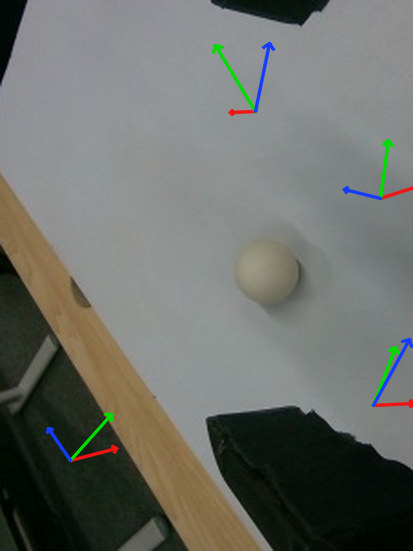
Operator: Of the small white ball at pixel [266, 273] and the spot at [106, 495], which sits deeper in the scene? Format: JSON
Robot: {"result": "spot at [106, 495]"}
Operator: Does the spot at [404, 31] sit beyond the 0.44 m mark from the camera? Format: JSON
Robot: {"result": false}
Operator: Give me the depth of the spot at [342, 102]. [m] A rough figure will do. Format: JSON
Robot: {"result_m": 0.23}
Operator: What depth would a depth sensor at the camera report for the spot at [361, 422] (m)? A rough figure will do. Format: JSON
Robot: {"result_m": 0.25}
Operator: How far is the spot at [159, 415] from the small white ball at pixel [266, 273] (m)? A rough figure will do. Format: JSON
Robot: {"result_m": 0.21}
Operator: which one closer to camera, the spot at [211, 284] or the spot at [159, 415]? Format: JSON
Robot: {"result": "spot at [211, 284]"}
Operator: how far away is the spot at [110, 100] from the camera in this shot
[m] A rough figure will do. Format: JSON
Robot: {"result_m": 0.36}
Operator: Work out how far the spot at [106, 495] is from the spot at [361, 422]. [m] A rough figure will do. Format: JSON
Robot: {"result_m": 1.50}
